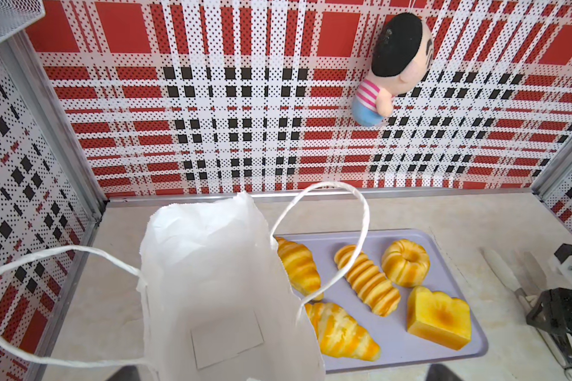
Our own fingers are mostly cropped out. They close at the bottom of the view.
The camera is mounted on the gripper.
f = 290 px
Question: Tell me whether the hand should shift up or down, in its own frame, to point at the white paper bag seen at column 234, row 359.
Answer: down

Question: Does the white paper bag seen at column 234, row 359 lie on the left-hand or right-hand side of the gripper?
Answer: left

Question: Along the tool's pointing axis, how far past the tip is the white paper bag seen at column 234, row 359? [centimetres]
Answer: 25.7

